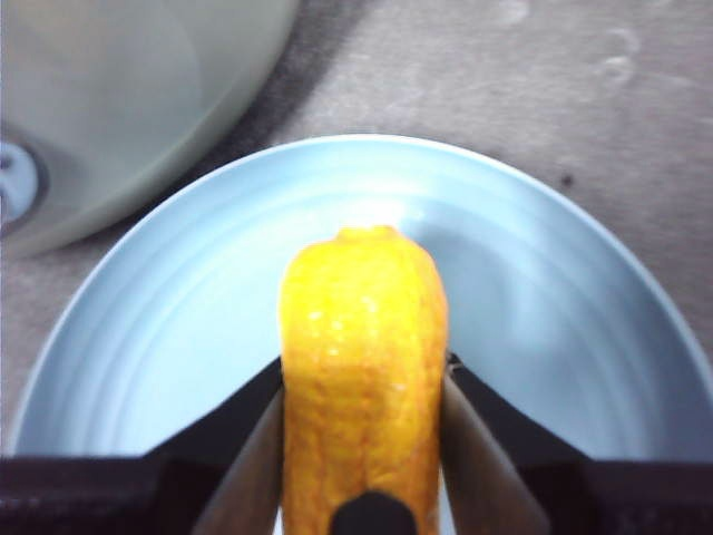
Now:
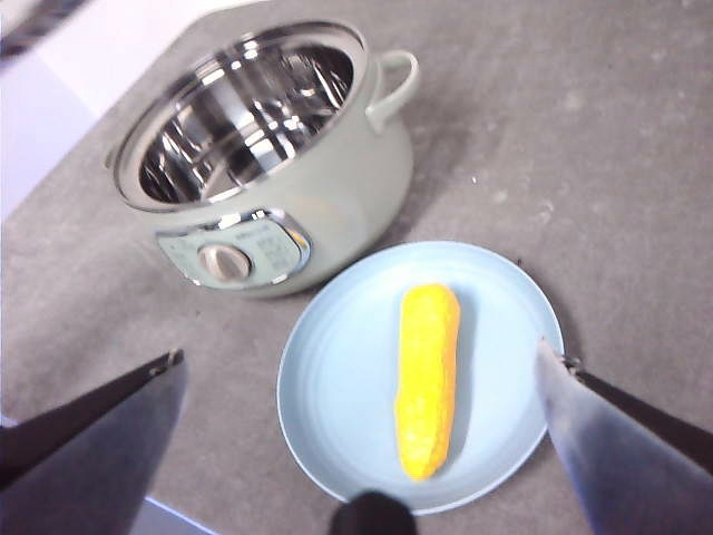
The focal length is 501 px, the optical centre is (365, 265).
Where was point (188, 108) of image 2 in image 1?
out of view
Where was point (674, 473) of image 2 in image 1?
on the gripper
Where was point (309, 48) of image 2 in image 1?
out of view
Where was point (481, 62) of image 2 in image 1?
out of view
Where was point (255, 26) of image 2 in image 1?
out of view
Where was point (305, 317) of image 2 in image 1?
[69, 325]
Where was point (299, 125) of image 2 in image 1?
out of view
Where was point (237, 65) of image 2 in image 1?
out of view
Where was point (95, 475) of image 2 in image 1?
on the gripper
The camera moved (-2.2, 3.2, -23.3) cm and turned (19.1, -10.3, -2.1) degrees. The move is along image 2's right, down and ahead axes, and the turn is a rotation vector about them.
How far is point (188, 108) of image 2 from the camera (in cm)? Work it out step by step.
In image 1: out of view, so can't triangulate
Depth ≈ 48.4 cm
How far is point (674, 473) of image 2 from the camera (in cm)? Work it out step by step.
In image 1: it moves with the camera, so can't triangulate
Depth ≈ 8.3 cm
